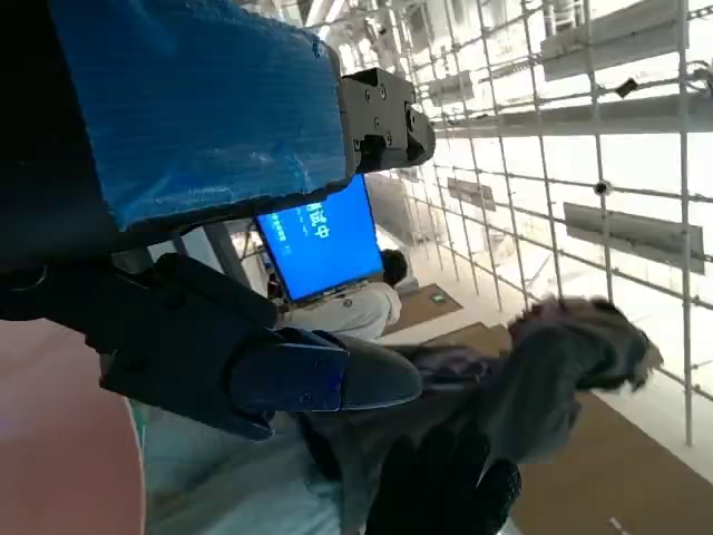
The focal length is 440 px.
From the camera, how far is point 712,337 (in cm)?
250.8

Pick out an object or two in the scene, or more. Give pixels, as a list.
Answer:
- crinkled blue tape (202, 100)

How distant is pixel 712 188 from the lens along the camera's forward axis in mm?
2242

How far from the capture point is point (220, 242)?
1132 mm

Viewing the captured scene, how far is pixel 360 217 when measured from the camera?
4.475 ft

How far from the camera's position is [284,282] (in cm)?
135.5

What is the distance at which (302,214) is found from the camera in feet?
4.179

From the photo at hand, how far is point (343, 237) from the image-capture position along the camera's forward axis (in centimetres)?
137.2
